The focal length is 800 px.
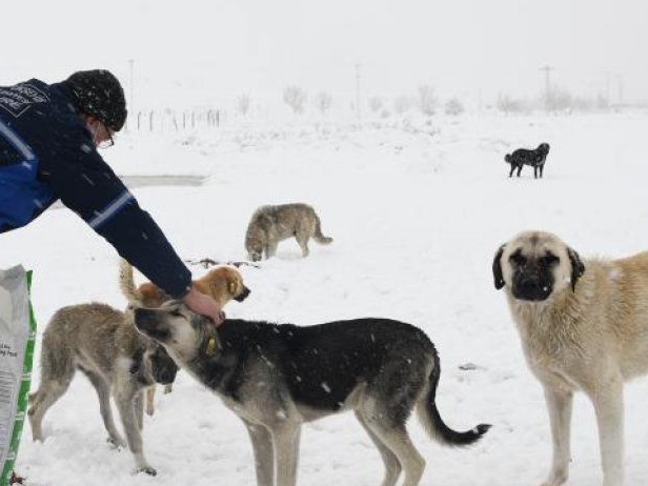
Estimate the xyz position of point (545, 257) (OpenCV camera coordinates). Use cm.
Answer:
(133, 9, 489)

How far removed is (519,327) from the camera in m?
5.18

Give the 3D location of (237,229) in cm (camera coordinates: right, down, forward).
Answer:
(-192, -29, 1748)

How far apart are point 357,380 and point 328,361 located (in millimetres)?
212

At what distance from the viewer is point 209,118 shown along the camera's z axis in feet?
245

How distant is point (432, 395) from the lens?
16.9ft

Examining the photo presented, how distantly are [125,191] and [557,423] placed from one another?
3.14 metres

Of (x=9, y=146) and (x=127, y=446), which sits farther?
(x=127, y=446)

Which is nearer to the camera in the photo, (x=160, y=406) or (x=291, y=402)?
(x=291, y=402)

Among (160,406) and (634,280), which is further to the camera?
(160,406)

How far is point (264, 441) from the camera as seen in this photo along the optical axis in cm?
510

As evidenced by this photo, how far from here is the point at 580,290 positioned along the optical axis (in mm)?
5032

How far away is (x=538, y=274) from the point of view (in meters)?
4.81

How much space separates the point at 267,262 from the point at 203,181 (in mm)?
16730

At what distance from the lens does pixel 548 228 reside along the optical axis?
15994mm

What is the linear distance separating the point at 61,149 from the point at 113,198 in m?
0.34

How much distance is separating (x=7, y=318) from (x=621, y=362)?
12.1ft

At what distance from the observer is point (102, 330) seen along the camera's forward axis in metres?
6.26

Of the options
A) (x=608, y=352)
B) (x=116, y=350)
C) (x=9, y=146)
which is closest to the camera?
(x=9, y=146)

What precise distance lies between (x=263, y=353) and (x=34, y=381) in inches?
133

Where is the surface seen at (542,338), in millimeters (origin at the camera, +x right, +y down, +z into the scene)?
(1349, 591, 5011)

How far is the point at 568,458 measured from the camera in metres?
5.20

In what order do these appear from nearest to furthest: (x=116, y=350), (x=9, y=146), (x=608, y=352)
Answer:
1. (x=9, y=146)
2. (x=608, y=352)
3. (x=116, y=350)
